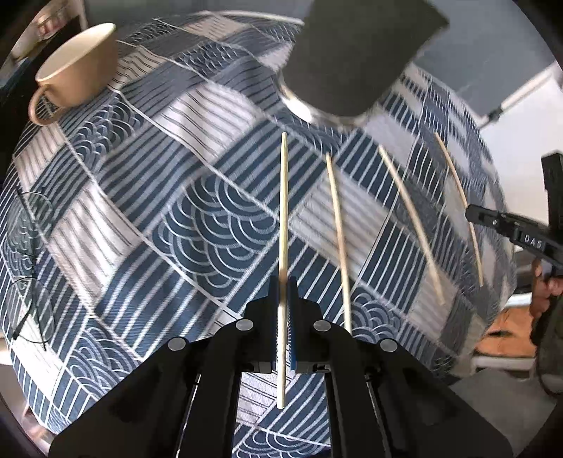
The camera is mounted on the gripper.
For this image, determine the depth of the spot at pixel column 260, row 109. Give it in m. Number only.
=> 0.179
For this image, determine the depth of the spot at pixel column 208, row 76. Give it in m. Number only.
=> 0.175
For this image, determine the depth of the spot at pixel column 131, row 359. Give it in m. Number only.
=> 0.105
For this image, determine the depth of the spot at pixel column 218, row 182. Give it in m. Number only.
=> 0.153
